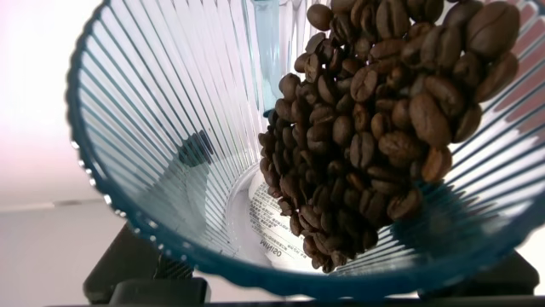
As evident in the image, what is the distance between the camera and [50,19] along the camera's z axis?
270 millimetres

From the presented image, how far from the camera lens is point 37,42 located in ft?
0.926

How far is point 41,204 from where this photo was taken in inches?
17.04

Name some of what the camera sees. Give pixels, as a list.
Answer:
- cup (162, 146)
